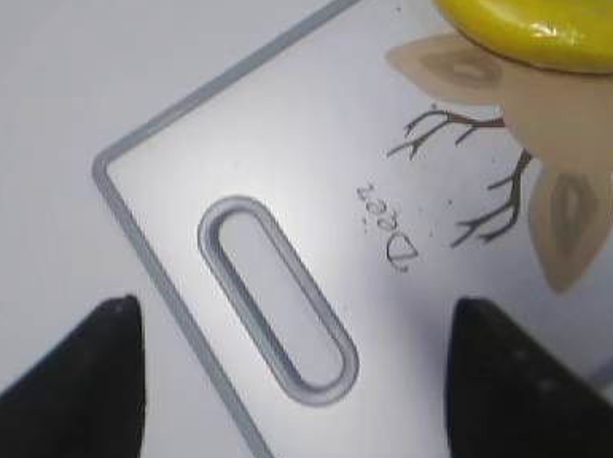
Prompt: Report the depth value at the deer drawing. (Unit: centimetres) Tell me briefly.
Response: The deer drawing sits about 37.1 cm away.

Prompt: How far left or right of the fingertips is the deer drawing? (Unit: centimetres) Tell me briefly.
Response: Roughly 13.1 cm to the right for the deer drawing.

